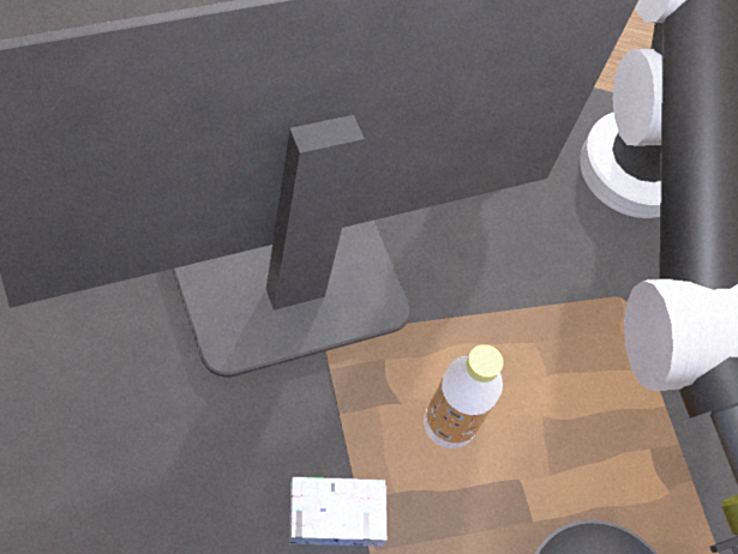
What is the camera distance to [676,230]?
3.330 feet

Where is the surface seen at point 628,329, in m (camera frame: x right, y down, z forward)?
(0.245, 0.049, 1.044)

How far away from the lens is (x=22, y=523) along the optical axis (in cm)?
98.1

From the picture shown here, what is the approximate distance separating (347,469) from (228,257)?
250 mm

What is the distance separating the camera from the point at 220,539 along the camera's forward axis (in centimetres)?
100.0

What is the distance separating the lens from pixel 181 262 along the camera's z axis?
1.013m

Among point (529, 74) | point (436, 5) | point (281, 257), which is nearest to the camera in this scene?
point (436, 5)

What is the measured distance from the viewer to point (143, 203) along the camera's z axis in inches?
35.71

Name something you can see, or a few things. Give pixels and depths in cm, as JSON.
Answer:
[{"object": "box", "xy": [337, 512], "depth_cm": 100.3}, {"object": "bottle", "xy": [465, 397], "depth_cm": 98.3}, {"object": "monitor", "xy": [277, 148], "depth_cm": 90.8}]

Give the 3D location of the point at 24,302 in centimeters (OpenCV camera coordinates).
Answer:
(-30.3, 2.3, 97.5)

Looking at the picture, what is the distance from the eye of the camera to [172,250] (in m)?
0.988

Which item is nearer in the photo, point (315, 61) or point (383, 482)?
point (315, 61)

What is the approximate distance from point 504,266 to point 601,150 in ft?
0.602

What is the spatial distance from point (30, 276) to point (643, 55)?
63.5 cm

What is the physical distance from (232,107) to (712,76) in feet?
1.550

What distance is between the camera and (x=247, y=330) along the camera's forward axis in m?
1.093

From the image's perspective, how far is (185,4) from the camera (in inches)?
51.25

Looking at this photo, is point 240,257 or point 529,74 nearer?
point 529,74
